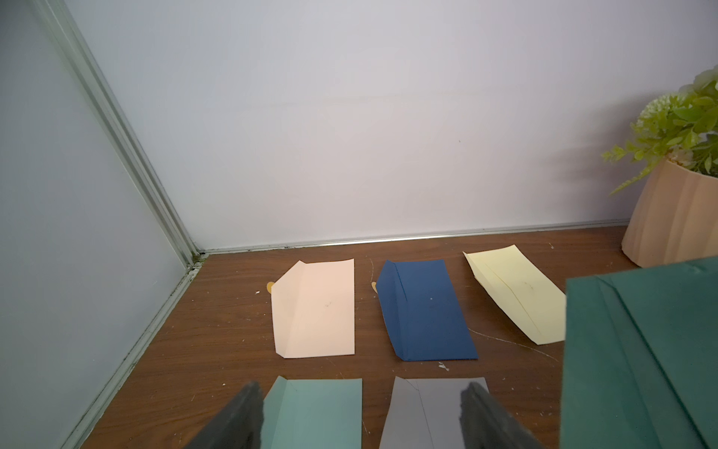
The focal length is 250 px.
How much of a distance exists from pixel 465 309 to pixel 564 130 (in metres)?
0.391

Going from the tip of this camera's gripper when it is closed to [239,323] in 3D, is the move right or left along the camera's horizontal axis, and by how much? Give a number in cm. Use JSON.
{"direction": "left", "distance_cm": 21.6}

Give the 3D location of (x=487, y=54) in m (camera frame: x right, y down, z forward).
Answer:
(0.221, -0.308, 0.436)

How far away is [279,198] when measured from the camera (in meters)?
0.590

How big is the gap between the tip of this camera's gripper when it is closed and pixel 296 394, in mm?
305

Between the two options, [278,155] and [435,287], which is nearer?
[435,287]

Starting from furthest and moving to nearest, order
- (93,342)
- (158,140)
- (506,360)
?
(158,140) > (93,342) > (506,360)

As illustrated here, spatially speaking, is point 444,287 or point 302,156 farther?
point 302,156

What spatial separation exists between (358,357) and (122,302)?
1.488 feet

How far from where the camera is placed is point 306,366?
382mm

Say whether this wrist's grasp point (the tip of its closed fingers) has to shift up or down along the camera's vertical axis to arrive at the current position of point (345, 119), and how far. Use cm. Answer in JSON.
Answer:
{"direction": "up", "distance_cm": 28.0}

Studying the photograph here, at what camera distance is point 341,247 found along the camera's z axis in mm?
611

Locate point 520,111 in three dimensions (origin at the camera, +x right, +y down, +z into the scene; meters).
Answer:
(0.308, -0.238, 0.482)

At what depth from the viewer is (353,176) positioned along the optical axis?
55.8cm

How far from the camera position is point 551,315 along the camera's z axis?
41.9 centimetres

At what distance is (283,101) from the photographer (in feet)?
1.581

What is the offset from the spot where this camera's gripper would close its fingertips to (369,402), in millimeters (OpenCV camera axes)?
(13, 148, 243)

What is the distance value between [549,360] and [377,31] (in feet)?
1.811

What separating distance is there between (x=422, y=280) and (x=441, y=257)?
9.1cm

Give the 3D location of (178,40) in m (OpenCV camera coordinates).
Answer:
(-0.311, -0.328, 0.433)

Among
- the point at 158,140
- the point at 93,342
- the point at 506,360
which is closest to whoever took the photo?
the point at 506,360

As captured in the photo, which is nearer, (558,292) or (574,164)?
(558,292)

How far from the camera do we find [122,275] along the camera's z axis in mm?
477

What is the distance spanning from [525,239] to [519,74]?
0.322 meters

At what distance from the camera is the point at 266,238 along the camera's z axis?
64.8cm

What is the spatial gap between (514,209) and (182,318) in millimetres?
735

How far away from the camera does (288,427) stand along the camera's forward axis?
31.7 cm
